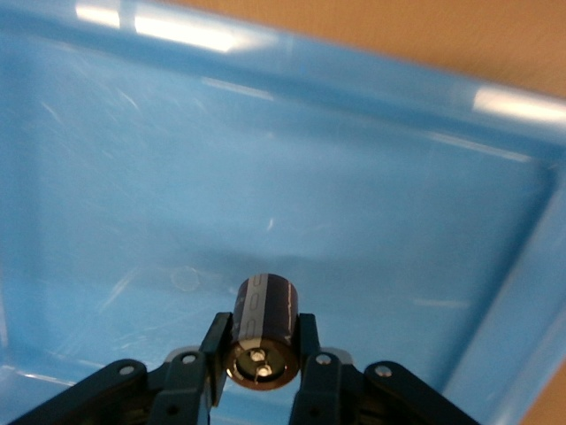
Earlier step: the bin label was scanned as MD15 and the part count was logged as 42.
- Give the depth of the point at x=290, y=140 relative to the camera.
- 163 millimetres
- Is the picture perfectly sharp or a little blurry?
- A little blurry
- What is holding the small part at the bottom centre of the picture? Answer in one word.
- Gripper
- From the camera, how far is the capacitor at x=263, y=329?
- 131 millimetres
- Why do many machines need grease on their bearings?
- Grease reduces friction and wear between the moving parts.
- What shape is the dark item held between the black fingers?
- It is a short cylinder.
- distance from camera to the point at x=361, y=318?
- 199 millimetres
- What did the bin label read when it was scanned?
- MD15
